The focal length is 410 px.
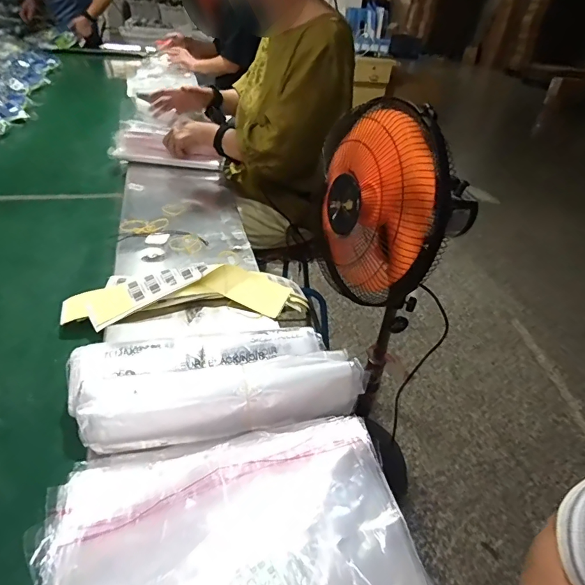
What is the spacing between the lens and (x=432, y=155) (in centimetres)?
56.6

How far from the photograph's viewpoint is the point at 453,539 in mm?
1068

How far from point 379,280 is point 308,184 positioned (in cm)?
44.6

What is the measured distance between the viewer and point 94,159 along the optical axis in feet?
3.546

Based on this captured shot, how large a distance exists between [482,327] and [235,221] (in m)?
1.391

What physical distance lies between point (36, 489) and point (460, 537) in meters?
1.056

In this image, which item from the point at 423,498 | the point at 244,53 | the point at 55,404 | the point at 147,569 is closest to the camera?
the point at 147,569

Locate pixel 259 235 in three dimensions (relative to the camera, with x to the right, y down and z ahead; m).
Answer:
(-0.089, -0.153, 1.118)

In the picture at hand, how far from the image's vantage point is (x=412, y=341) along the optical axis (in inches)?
66.48

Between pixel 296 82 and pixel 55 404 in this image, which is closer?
pixel 55 404

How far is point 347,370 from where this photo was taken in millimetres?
451

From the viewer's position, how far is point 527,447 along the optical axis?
51.61 inches

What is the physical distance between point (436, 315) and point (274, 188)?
3.417 ft

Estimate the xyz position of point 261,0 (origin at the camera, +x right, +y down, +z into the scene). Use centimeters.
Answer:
(-7.8, -73.6, 103.9)

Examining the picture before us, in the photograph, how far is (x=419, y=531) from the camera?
3.469ft

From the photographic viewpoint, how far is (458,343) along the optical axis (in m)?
1.676

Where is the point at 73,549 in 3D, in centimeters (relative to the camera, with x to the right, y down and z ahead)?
(-17.3, 20.3, 32.6)

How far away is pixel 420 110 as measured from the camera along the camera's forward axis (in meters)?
0.581

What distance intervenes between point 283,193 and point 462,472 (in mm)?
969

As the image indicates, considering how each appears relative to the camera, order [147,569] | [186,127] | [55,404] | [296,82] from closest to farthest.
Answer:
[147,569]
[55,404]
[296,82]
[186,127]

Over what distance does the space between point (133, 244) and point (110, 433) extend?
0.438 meters

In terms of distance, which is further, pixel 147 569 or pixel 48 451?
pixel 48 451

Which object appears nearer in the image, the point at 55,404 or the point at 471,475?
the point at 55,404
